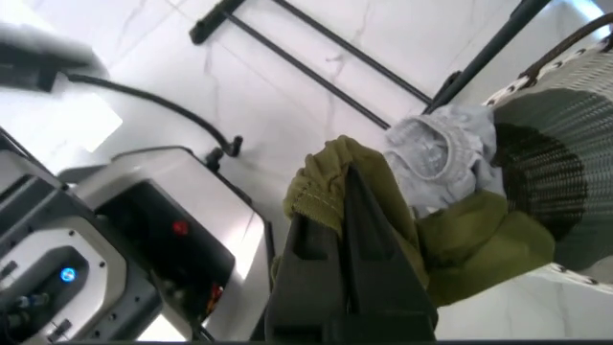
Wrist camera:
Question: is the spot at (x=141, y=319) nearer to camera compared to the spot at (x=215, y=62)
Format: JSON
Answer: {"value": true}

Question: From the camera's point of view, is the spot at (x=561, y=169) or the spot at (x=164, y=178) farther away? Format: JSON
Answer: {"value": "spot at (x=561, y=169)"}

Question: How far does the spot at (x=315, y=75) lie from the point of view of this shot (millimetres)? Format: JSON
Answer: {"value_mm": 951}

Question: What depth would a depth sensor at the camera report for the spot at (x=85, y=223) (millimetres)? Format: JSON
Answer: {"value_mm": 411}

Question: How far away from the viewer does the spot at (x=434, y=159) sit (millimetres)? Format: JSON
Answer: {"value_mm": 397}

